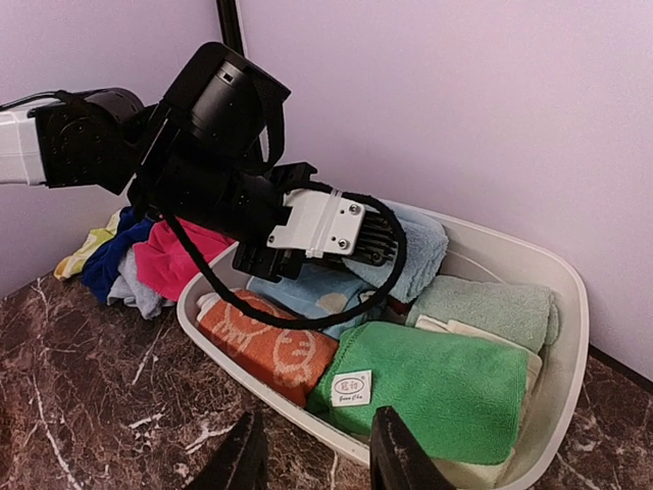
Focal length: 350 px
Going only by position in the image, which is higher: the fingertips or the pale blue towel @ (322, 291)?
the pale blue towel @ (322, 291)
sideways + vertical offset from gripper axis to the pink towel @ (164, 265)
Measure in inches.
7.5 inches left and 4.3 inches down
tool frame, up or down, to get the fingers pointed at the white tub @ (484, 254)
down
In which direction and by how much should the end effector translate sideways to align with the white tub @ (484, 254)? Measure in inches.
7.4 inches right
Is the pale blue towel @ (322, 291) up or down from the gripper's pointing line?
down
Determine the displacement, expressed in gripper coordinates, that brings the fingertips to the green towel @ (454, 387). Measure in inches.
3.5 inches right, 3.3 inches down and 3.2 inches forward
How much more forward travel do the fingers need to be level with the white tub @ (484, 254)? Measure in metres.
0.263 metres
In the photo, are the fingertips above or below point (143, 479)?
above
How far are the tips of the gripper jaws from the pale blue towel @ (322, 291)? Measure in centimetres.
24.2 centimetres
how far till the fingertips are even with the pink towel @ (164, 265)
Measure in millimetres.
293 millimetres
